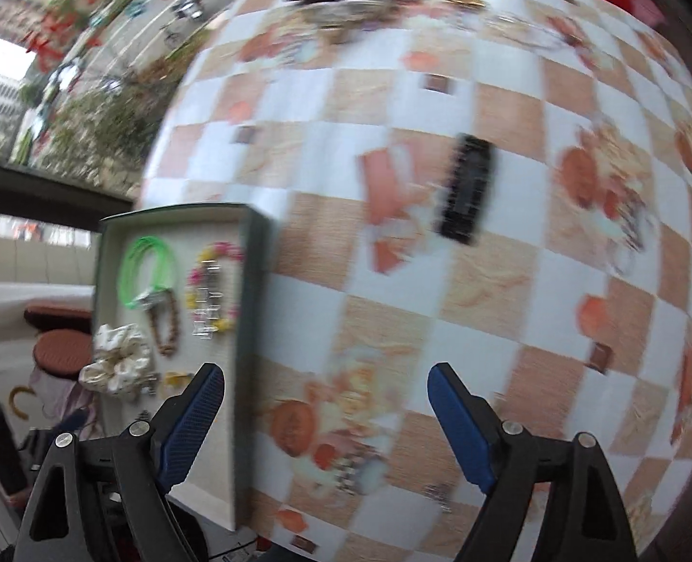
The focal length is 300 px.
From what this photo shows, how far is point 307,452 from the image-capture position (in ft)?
0.679

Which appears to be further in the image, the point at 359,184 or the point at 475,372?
the point at 359,184

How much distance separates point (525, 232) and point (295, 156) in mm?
187

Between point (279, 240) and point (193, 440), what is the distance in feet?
0.562

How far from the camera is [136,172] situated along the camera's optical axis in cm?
231.6

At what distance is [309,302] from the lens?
0.215m

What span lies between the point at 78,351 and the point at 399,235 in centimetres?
62.2

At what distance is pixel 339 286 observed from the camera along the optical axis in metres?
0.210

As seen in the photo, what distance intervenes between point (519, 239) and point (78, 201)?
0.808m

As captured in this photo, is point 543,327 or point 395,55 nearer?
point 543,327

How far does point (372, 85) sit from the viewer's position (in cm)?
21.4

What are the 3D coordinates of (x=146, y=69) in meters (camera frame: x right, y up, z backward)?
(-2.358, 2.639, -2.261)

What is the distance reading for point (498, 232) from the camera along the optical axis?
183mm

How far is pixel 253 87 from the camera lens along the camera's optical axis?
0.245 meters

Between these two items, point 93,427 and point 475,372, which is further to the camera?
point 93,427

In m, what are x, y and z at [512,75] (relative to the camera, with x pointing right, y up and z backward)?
(0.151, 0.181, -0.182)

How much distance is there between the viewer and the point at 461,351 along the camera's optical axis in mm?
185

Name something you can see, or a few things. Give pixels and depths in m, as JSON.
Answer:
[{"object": "black hair clip", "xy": [467, 187], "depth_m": 0.184}, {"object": "checked tablecloth", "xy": [380, 105], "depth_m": 0.211}]
